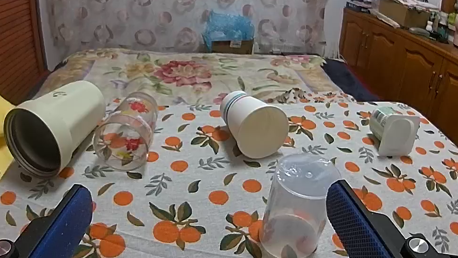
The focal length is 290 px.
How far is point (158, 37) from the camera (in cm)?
218.5
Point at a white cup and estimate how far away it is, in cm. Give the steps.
Position in the image: (259, 125)
Opposite edges: (232, 133), (280, 108)
Span in the image = √((280 − 232)² + (133 − 108)²) = 54 px
True span ≈ 6.5 cm
Depth = focal length × true span / span in the image = 290 × 6.5 / 54 = 34.9 cm
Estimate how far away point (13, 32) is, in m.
0.953
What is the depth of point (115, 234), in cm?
24.4
